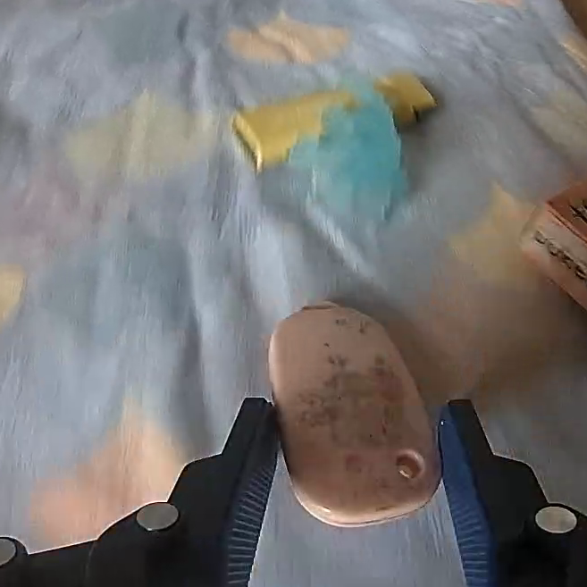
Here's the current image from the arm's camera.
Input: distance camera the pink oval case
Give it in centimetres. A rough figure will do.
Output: 11
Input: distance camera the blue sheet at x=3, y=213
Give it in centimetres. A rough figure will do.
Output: 15
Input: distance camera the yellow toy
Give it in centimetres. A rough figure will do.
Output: 18
